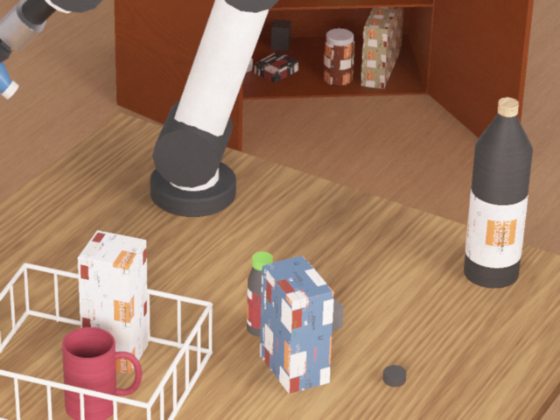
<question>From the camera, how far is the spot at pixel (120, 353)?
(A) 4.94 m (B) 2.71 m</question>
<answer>B</answer>
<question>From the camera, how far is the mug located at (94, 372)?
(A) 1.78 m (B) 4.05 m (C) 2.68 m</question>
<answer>C</answer>
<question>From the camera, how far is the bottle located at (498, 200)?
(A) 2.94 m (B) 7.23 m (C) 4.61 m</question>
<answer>A</answer>
